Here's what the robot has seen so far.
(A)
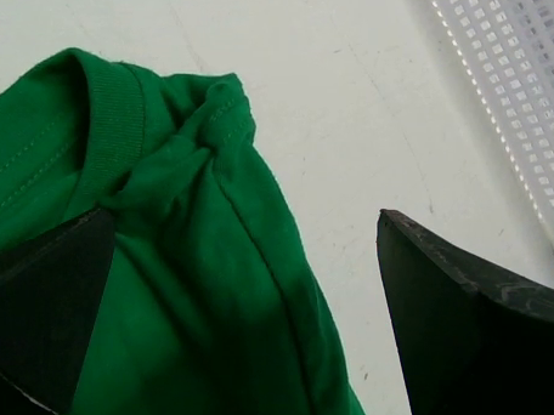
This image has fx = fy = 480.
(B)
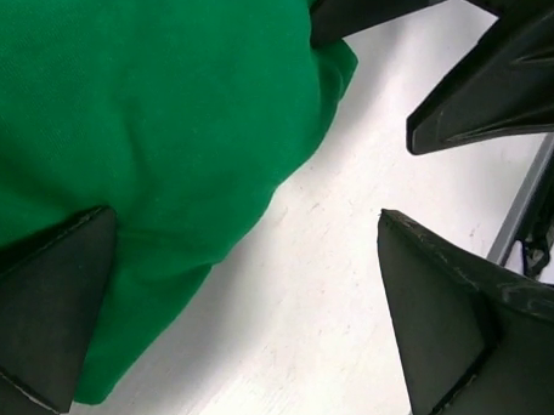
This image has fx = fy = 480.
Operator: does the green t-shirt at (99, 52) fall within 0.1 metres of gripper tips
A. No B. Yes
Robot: B. Yes
